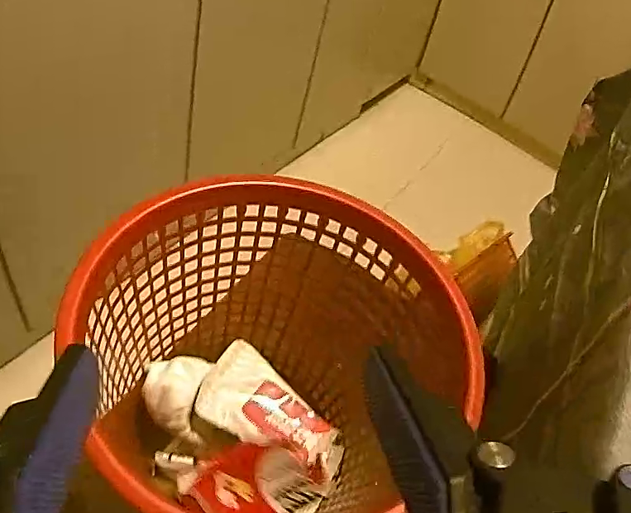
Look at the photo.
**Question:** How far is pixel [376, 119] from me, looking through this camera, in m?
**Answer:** 1.59 meters or so.

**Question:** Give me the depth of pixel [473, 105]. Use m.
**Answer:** It's 1.72 meters away.

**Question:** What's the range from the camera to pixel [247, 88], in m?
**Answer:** The depth is 0.93 meters.

